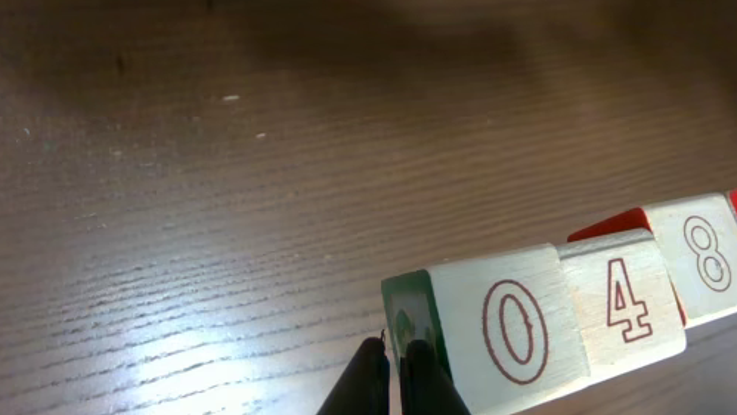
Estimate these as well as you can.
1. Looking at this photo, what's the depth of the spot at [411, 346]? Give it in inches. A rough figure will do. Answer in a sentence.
I'd say 4 inches.
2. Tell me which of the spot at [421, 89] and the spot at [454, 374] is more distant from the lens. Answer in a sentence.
The spot at [421, 89] sits farther back.
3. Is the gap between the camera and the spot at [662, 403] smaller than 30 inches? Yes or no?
Yes.
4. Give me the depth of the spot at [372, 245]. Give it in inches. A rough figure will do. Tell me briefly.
Somewhere near 9 inches.
